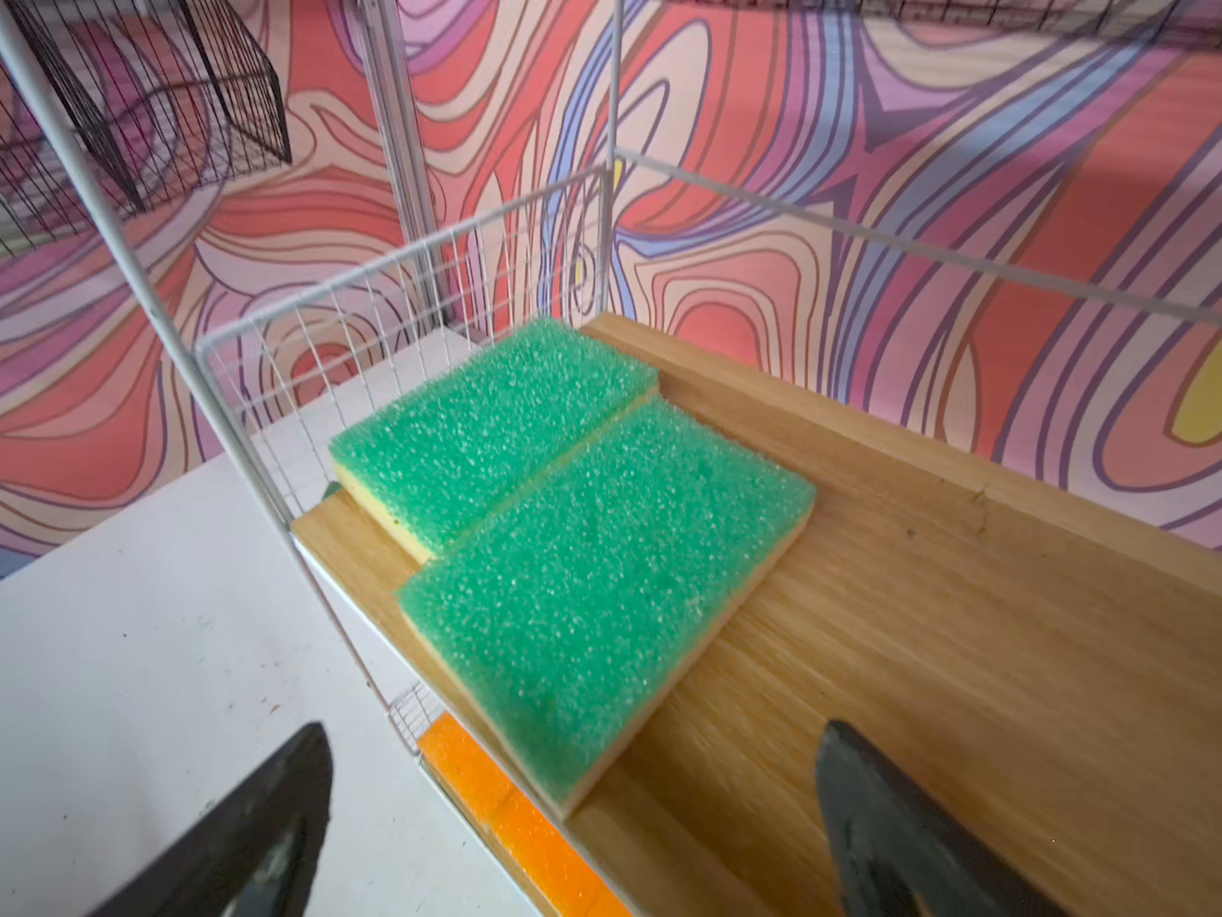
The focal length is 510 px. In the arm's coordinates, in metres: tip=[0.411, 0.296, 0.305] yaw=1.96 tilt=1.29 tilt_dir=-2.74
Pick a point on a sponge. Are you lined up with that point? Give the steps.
Sponge: at (440, 456)
Where the gripper would land if it went straight down: (562, 792)
Gap right in the picture ≈ -0.042 m
Gap up in the picture ≈ 0.097 m
Picture right, in the arm's axes = (cos(yaw), sin(yaw)) = (cos(1.96), sin(1.96)) = (-0.379, 0.925)
Picture up, in the arm's axes = (-sin(yaw), cos(yaw)) = (-0.925, -0.379)
Move = gap right * picture right + gap up * picture up = -0.042 * (-0.379, 0.925) + 0.097 * (-0.925, -0.379) = (-0.074, -0.076) m
New position = tip + move = (0.411, 0.296) + (-0.074, -0.076) = (0.337, 0.220) m
Distance to move = sqrt((-0.074)^2 + (-0.076)^2) = 0.106 m
Lined up (within 0.02 m)? 0.106 >= 0.02, so no
